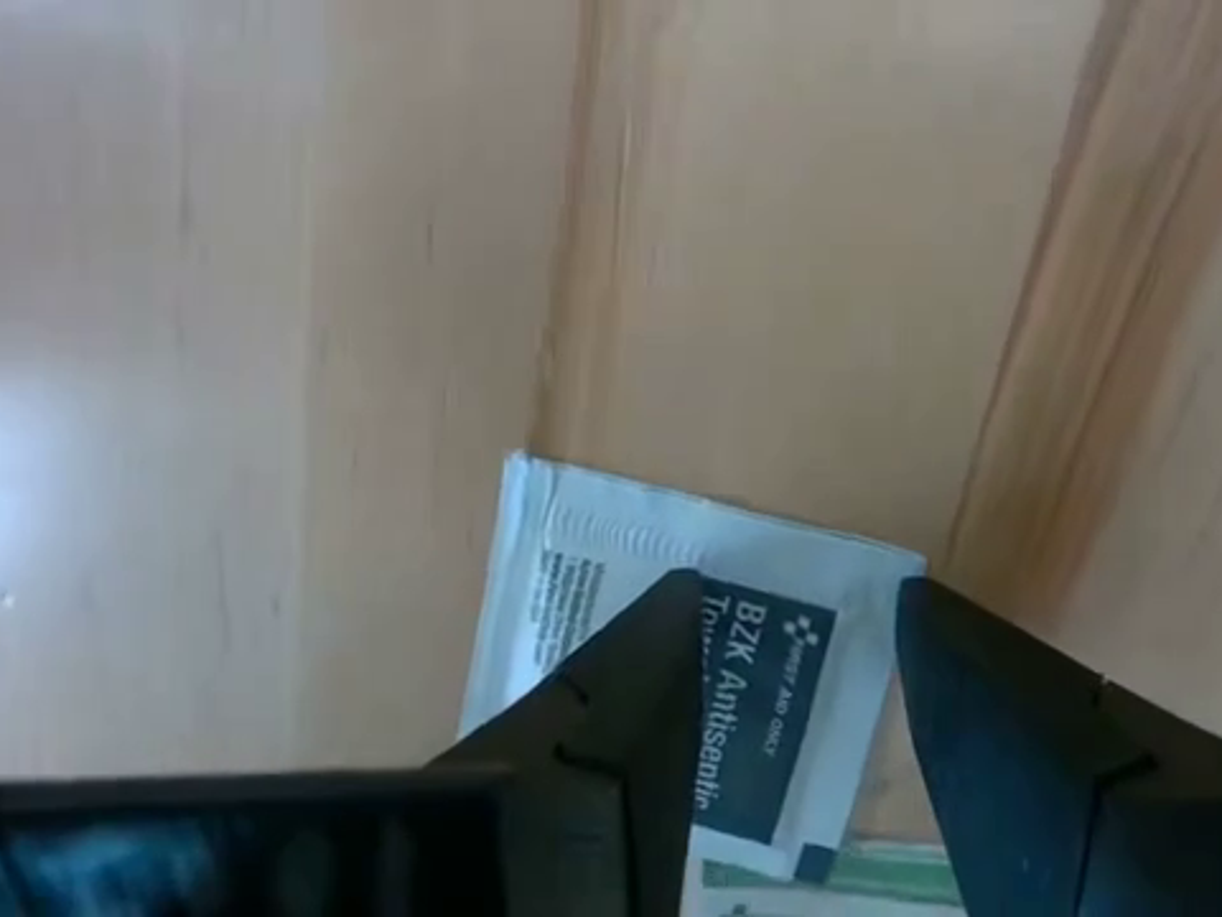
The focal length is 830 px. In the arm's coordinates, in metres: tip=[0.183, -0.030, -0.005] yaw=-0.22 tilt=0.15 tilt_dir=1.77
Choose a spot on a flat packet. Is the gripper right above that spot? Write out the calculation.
Flat packet: pixel (770, 696)
Spot straight below the gripper: (811, 609)
Error right in the image ≈ -0.005 m
Error up in the image ≈ -0.013 m
Image right, in the arm's axes = (cos(yaw), sin(yaw)) = (cos(-0.22), sin(-0.22)) = (0.976, -0.218)
Image up, in the arm's axes = (-sin(yaw), cos(yaw)) = (0.218, 0.976)
Move = error right * image right + error up * image up = -0.005 * (0.976, -0.218) + (-0.013) * (0.218, 0.976) = (-0.008, -0.012) m
Goal = tip + move = (0.183, -0.030) + (-0.008, -0.012) = (0.175, -0.042) m
Distance to move = sqrt((-0.008)^2 + (-0.012)^2) = 0.014 m
Lined up (within 0.02 m)? 0.014 < 0.02, so yes
